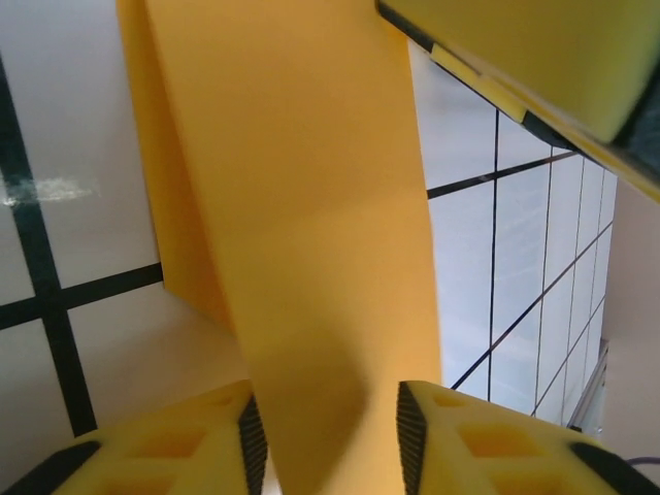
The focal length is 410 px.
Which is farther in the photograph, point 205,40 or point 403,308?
point 403,308

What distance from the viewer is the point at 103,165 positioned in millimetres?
74

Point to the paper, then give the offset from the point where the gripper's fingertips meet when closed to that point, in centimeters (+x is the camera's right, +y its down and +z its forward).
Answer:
[300, 206], offset (-0.9, -4.6, 1.4)

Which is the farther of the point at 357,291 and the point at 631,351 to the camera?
the point at 631,351

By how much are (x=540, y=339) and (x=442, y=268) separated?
0.633ft

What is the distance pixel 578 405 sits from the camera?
0.487 meters

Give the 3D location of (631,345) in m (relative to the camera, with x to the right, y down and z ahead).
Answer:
(0.456, 0.144, 0.607)

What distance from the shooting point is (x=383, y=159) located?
5.17 inches

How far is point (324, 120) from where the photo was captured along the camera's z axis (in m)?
0.110

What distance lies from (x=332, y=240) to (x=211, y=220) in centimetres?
4.0

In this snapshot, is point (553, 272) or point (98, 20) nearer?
point (98, 20)

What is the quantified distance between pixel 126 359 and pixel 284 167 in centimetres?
5.6

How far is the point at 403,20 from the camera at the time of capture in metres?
0.122

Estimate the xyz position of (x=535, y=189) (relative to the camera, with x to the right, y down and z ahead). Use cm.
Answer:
(13.4, -3.9, 26.1)

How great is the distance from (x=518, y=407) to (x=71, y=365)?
303 millimetres

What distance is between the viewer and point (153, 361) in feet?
0.280

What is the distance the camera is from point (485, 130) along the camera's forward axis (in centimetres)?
19.3

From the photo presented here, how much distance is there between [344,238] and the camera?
0.404 feet
